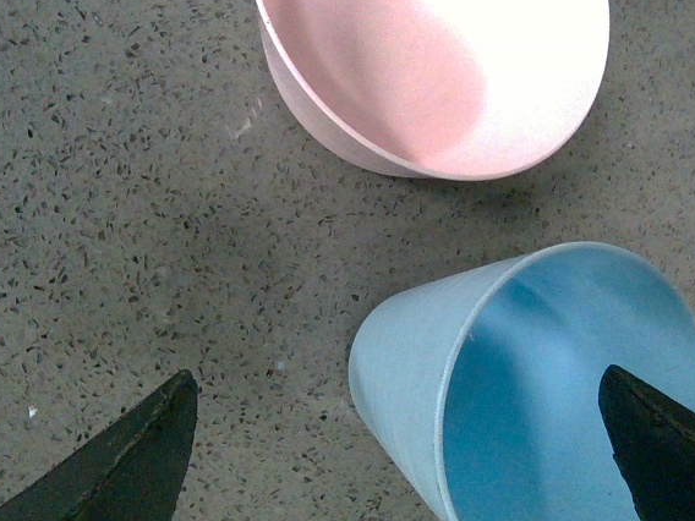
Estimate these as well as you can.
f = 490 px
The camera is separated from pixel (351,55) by 18 centimetres.
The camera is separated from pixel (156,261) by 15 centimetres.
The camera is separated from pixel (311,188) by 17 centimetres.
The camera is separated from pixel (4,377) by 14 centimetres.
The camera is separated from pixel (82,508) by 6 centimetres.
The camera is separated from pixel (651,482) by 8 centimetres.
